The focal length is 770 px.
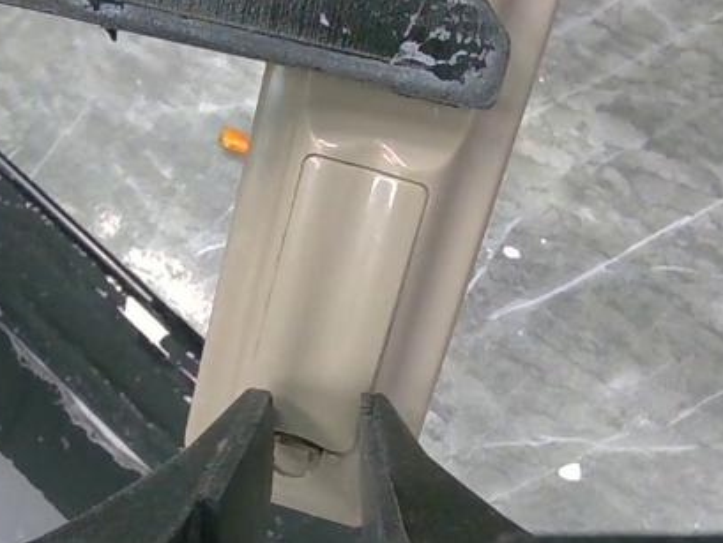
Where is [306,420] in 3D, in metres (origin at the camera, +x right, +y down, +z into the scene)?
(-0.011, 0.029, 0.148)

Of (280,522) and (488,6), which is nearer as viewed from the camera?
(488,6)

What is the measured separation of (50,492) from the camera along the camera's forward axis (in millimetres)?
408

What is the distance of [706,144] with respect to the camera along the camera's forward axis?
35.0cm

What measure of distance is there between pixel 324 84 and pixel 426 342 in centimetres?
5.3

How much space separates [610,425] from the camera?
355mm

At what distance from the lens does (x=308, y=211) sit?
142 mm

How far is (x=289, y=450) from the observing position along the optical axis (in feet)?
0.50

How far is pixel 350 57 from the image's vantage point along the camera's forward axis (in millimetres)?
126

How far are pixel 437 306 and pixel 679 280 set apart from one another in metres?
0.24

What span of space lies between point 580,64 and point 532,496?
0.666 feet

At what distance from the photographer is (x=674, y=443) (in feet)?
1.15

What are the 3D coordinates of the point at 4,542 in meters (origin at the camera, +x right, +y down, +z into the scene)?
(-0.200, 0.151, 0.414)

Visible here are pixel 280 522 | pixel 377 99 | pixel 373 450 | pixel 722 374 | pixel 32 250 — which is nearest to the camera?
pixel 373 450

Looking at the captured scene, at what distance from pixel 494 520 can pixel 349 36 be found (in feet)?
0.26

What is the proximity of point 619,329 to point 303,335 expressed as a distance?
24.7 centimetres

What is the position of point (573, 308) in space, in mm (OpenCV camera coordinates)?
(98, 18, 360)

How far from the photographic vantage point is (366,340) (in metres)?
0.14

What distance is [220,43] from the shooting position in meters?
0.12

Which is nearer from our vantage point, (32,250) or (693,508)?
(693,508)

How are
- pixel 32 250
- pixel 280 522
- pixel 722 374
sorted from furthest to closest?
pixel 32 250 → pixel 280 522 → pixel 722 374

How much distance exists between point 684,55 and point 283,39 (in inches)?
11.17
